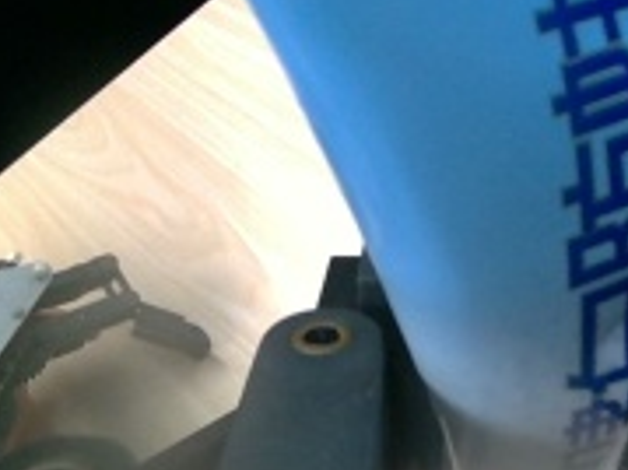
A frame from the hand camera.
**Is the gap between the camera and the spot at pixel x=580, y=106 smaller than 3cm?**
nope

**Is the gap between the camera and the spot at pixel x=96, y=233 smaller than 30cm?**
nope

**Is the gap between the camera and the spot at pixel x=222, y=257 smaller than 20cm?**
nope

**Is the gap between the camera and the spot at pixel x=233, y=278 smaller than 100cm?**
yep

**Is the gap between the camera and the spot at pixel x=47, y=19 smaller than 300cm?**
yep

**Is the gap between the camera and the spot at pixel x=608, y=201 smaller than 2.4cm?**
nope

